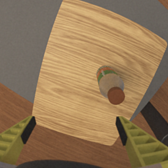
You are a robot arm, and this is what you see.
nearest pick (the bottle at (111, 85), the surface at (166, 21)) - the bottle at (111, 85)
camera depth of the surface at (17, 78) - 37.1cm
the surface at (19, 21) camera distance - 31.1cm
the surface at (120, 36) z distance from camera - 32.1cm
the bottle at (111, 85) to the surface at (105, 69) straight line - 8.1cm
